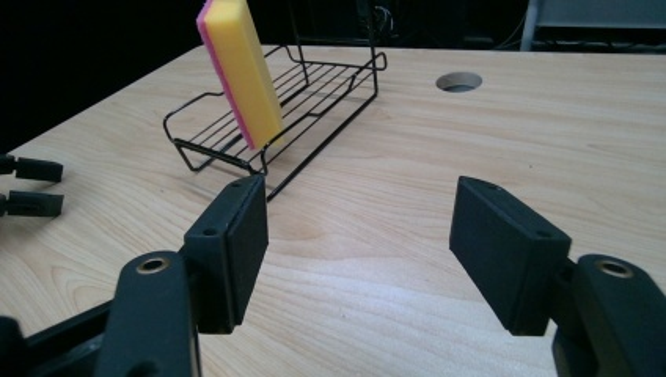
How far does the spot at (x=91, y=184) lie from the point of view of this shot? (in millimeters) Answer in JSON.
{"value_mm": 383}

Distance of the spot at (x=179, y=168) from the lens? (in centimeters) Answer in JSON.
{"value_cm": 36.7}

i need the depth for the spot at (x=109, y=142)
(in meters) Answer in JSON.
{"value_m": 0.452}

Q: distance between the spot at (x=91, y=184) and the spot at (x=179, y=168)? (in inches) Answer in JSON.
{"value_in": 4.3}

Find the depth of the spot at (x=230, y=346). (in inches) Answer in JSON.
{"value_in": 8.2}

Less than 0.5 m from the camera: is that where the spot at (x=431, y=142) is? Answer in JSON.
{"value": true}

